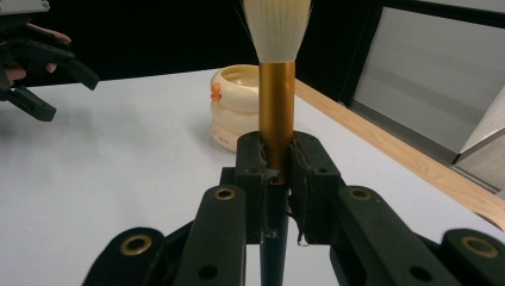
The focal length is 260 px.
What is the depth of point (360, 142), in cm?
41.8
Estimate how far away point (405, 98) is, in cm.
161.8
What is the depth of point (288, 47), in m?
0.086
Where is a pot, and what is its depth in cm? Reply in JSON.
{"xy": [238, 104], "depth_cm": 31.8}
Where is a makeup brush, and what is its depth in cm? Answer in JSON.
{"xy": [276, 112], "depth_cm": 9.2}
